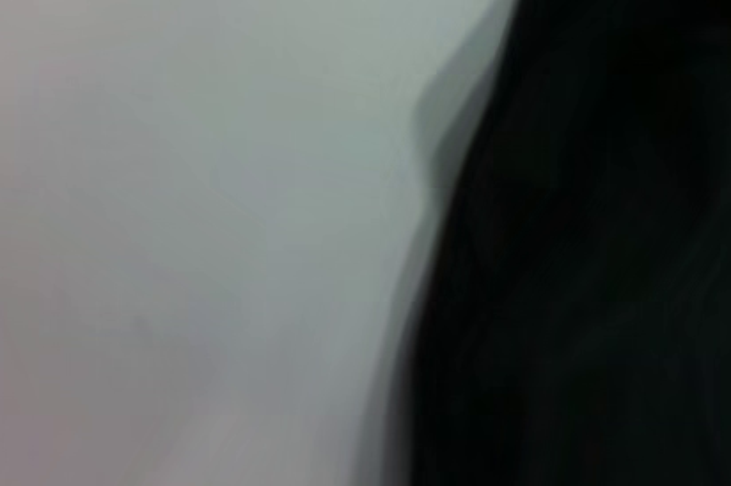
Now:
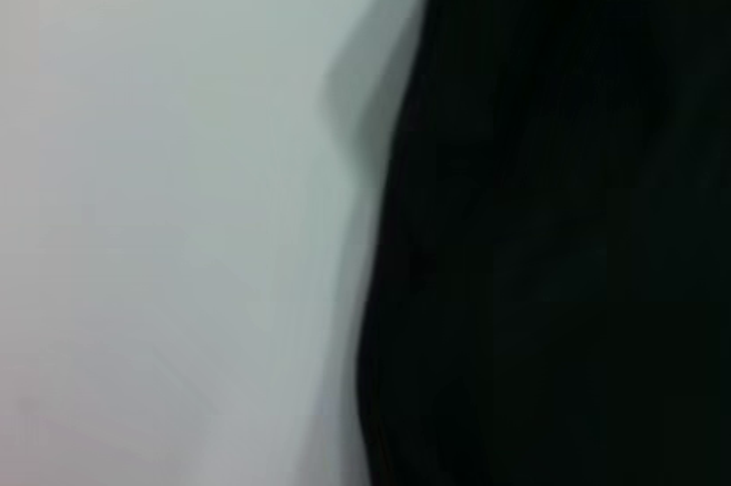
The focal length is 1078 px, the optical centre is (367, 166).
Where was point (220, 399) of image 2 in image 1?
[294, 366]
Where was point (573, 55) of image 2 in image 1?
[630, 133]
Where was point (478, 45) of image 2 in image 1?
[549, 105]
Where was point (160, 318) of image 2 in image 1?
[261, 275]
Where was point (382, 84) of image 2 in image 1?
[457, 121]
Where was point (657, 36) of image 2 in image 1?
[706, 131]
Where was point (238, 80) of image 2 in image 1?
[354, 82]
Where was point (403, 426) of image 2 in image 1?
[442, 429]
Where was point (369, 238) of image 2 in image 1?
[428, 255]
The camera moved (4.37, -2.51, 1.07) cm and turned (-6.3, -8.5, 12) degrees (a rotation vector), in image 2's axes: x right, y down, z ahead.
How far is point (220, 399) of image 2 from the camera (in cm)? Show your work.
Match in image 1: (294, 366)
Lens distortion: small
With the camera's turn undone = (294, 366) rotated by (6.3, 8.5, -12) degrees = (484, 240)
Shift in x = 484 - 220 = 264 px
Pixels from centre = 484 - 367 = 117 px
Depth = (focal length * move right - pixels from centre * move ahead) / shift = (1078 * 4.37 - 117 * 1.07) / 264 = (4710.86 - 125.19) / 264 = 4585.67 / 264 = 17.4 cm
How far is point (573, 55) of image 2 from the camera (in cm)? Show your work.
Match in image 1: (630, 133)
Lens distortion: small
With the camera's turn undone = (630, 133) rotated by (6.3, 8.5, -12) degrees = (784, -65)
Shift in x = 784 - 573 = 211 px
Pixels from centre = 784 - 367 = 417 px
Depth = (focal length * move right - pixels from centre * move ahead) / shift = (1078 * 4.37 - 417 * 1.07) / 211 = (4710.86 - 446.19) / 211 = 4264.67 / 211 = 20.2 cm
